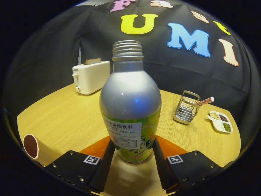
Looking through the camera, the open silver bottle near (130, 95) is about 6.8 cm away.
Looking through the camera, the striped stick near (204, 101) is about 17.3 cm away.
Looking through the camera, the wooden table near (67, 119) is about 26.3 cm away.
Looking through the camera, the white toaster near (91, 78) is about 38.8 cm away.
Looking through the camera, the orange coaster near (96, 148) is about 9.2 cm away.
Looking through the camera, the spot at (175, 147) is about 9.0 cm away.
